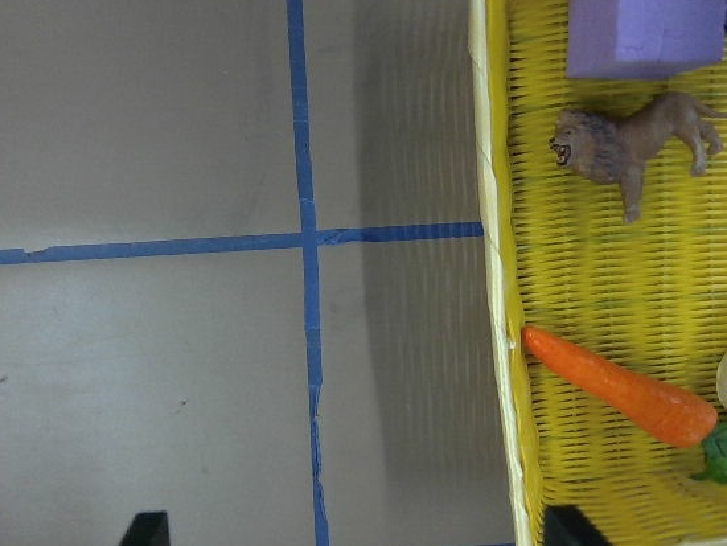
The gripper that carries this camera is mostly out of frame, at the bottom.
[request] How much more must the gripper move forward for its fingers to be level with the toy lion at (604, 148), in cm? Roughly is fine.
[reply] About 22 centimeters along the axis.
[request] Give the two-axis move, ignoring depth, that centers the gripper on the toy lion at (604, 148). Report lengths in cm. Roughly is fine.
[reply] 16 centimeters to the right and 13 centimeters up, roughly.
